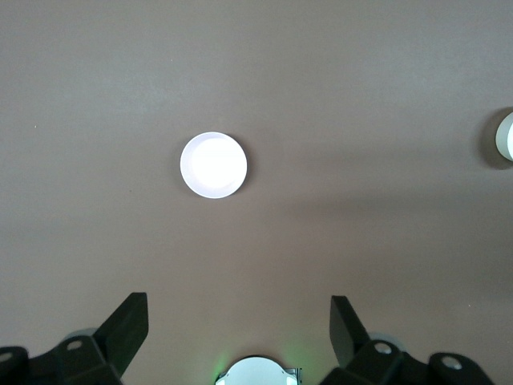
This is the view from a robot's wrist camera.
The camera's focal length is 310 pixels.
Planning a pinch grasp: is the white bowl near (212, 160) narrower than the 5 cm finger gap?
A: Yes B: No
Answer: B: No
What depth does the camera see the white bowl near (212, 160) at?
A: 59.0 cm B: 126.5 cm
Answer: A: 59.0 cm
